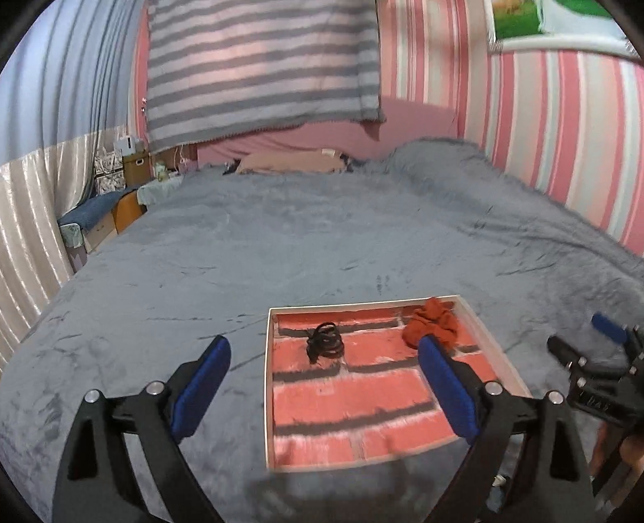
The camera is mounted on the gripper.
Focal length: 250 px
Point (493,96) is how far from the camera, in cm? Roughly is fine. 114
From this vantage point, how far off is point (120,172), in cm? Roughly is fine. 136
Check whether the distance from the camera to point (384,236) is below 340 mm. Nope.
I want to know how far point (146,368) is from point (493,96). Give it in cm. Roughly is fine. 210
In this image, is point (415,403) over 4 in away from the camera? Yep.
